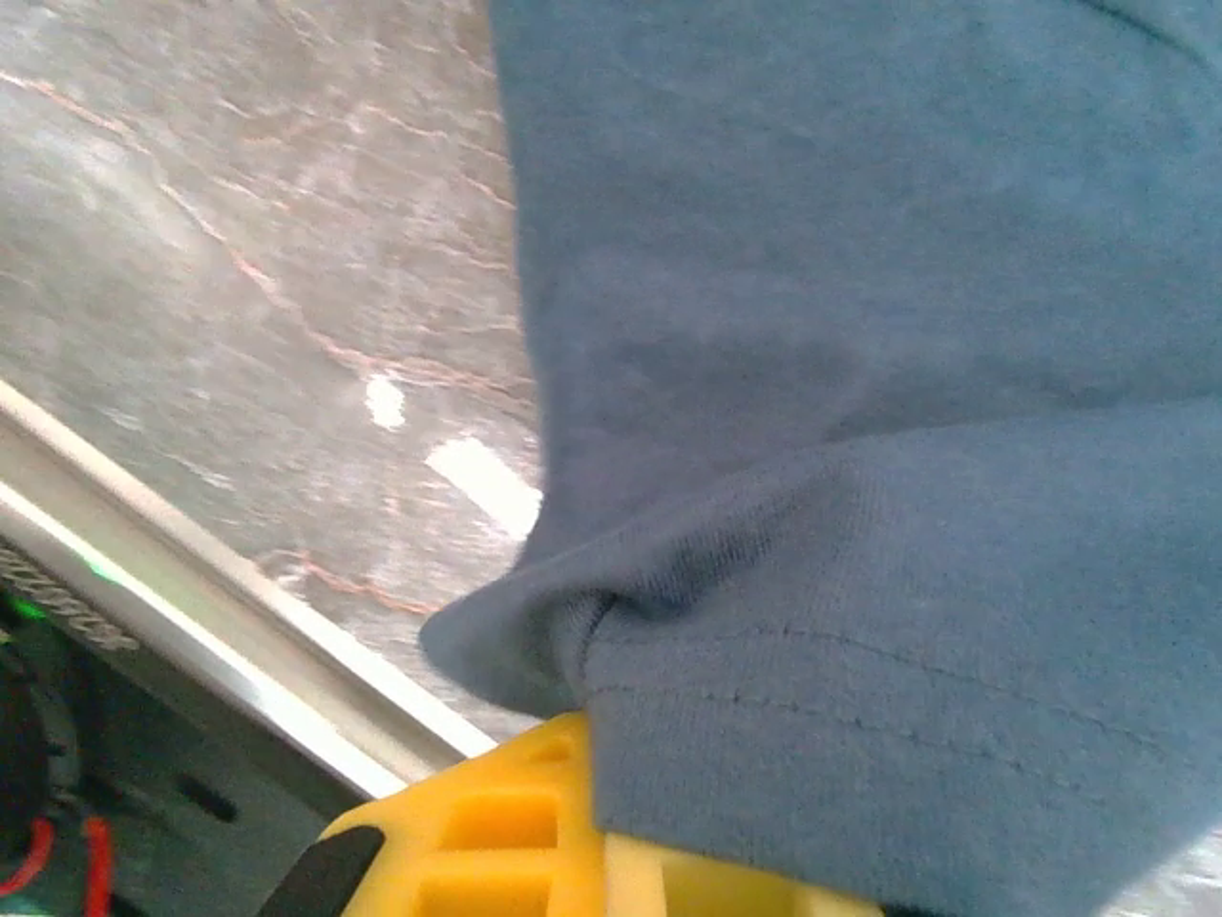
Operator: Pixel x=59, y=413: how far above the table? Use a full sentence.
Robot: Relative to the table, the height of pixel x=59, y=413 is 0.0 cm.
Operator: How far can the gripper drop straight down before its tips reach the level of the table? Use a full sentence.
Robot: To bring its tips level with the table, the hand must descend 5.7 cm.
